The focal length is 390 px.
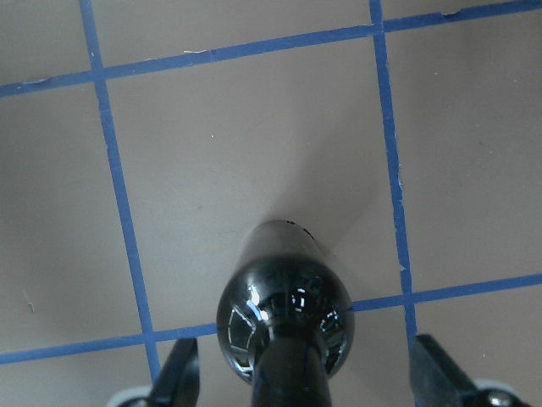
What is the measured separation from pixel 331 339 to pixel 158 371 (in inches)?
9.40

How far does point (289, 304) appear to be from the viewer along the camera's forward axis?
188mm

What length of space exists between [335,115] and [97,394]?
0.34 m

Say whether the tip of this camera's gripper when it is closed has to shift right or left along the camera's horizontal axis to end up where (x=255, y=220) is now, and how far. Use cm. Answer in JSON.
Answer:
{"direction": "left", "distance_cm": 2.9}

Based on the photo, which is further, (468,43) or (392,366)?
(392,366)

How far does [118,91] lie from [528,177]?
36.6 centimetres

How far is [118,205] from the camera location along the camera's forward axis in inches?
13.72

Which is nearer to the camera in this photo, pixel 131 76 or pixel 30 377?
pixel 131 76

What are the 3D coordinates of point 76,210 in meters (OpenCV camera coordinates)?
(-0.178, 0.009, 0.349)

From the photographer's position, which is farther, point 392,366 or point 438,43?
point 392,366

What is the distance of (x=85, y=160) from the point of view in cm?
34.4

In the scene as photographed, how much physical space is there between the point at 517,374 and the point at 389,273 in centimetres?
15.8

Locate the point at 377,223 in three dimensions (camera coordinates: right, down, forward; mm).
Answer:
(90, 20, 349)

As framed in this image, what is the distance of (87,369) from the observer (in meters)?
0.37

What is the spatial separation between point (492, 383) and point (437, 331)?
7.5 centimetres

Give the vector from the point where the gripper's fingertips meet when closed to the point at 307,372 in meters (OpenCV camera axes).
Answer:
(0.001, 0.004, -0.015)

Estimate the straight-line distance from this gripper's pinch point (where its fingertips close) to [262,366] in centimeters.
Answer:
1.8

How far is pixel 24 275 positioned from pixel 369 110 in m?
0.34

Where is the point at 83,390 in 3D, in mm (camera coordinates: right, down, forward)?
(-183, 180, 369)

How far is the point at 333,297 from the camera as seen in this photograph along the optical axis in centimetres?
20.1

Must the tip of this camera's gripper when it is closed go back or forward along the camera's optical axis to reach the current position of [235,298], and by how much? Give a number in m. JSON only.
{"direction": "forward", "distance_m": 0.041}

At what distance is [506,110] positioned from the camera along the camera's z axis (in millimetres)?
337

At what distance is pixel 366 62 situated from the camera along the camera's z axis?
0.33m

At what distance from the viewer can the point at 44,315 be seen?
1.183 ft

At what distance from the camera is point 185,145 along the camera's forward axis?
0.34m
